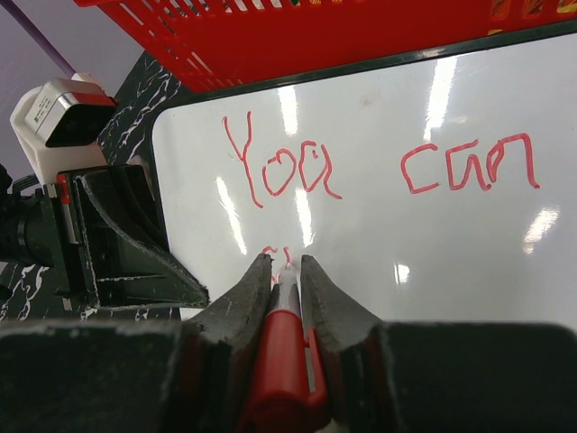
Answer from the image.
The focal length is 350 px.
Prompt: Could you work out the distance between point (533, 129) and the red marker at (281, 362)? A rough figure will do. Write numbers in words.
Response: six inches

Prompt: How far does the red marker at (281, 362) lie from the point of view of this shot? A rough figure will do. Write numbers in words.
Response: three inches

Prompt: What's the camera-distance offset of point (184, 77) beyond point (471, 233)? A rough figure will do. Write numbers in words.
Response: nine inches

